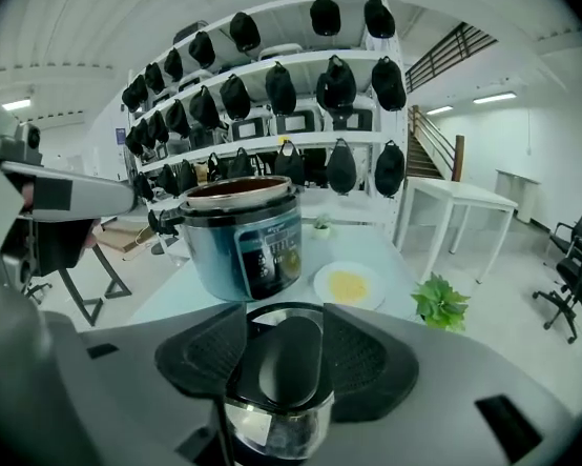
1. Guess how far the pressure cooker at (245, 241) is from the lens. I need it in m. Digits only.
0.217
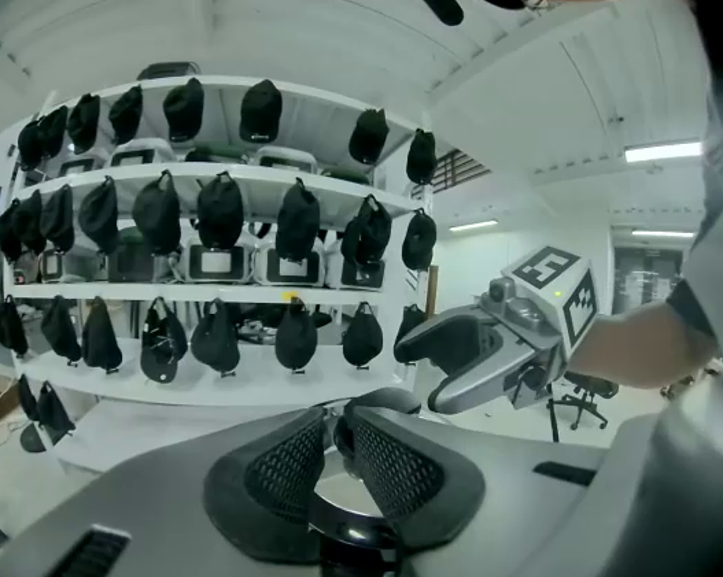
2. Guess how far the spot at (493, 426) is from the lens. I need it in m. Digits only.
1.422
